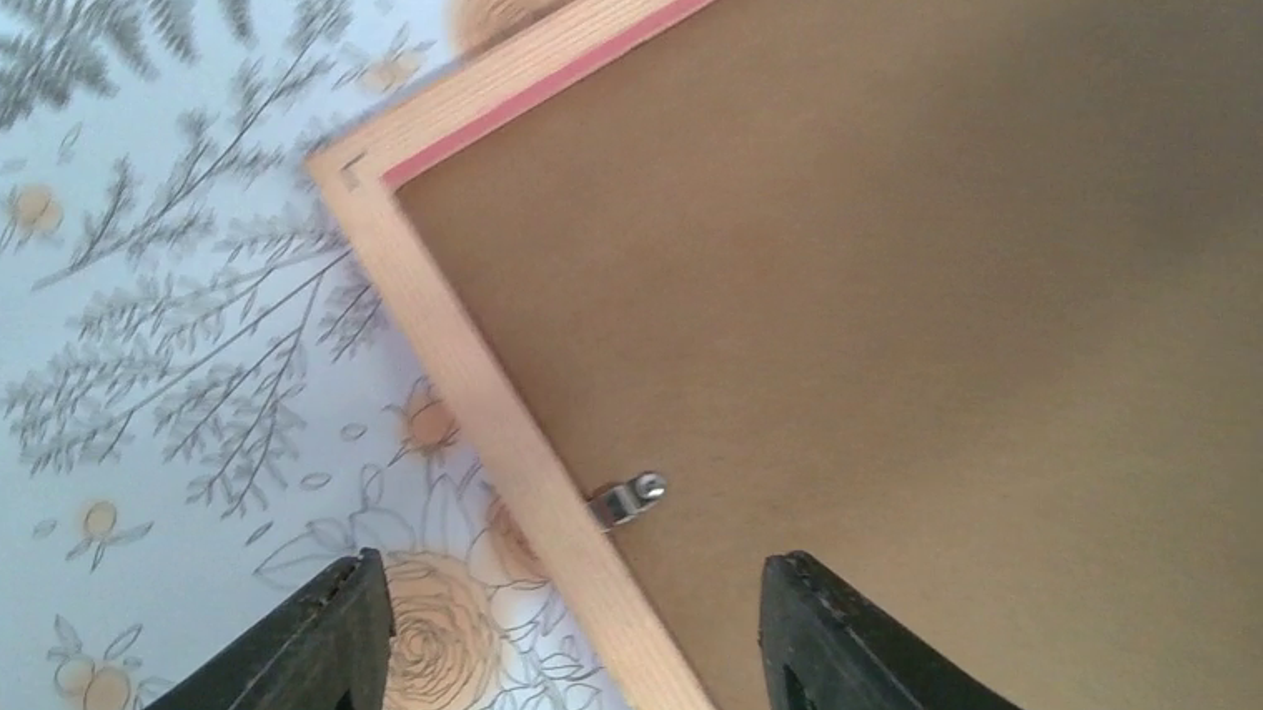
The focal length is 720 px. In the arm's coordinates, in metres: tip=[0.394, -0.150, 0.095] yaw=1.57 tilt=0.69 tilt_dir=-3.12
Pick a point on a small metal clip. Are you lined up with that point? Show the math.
Small metal clip: pixel (623, 501)
Where the gripper would land if it went straight down: (581, 563)
Error right in the picture: about 0.010 m
Error up in the picture: about 0.014 m
Picture right, in the arm's axes = (cos(yaw), sin(yaw)) = (cos(1.57), sin(1.57)) = (0.001, 1.000)
Picture up, in the arm's axes = (-sin(yaw), cos(yaw)) = (-1.000, 0.001)
Move = error right * picture right + error up * picture up = 0.010 * (0.001, 1.000) + 0.014 * (-1.000, 0.001) = (-0.014, 0.010) m
Goal = tip + move = (0.394, -0.150) + (-0.014, 0.010) = (0.380, -0.140) m
Length of the move = sqrt((-0.014)^2 + 0.010^2) = 0.017 m
Lined up (within 0.02 m)? 0.017 < 0.02, so yes
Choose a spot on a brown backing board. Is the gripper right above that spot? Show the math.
Brown backing board: pixel (849, 260)
Where the gripper would land if it went straight down: (581, 563)
Error right in the picture: about 0.072 m
Error up in the picture: about 0.076 m
Picture right, in the arm's axes = (cos(yaw), sin(yaw)) = (cos(1.57), sin(1.57)) = (0.001, 1.000)
Picture up, in the arm's axes = (-sin(yaw), cos(yaw)) = (-1.000, 0.001)
Move = error right * picture right + error up * picture up = 0.072 * (0.001, 1.000) + 0.076 * (-1.000, 0.001) = (-0.076, 0.072) m
Goal = tip + move = (0.394, -0.150) + (-0.076, 0.072) = (0.318, -0.078) m
Length of the move = sqrt((-0.076)^2 + 0.072^2) = 0.105 m
Lined up (within 0.02 m)? 0.105 >= 0.02, so no
